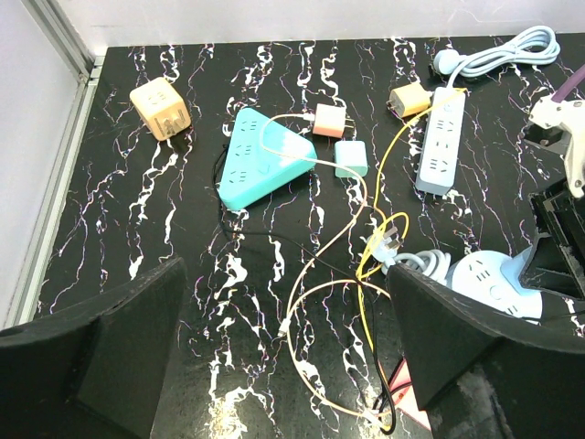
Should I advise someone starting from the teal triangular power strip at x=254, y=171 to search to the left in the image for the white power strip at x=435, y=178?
No
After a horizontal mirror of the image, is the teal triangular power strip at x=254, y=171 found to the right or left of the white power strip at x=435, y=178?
Right
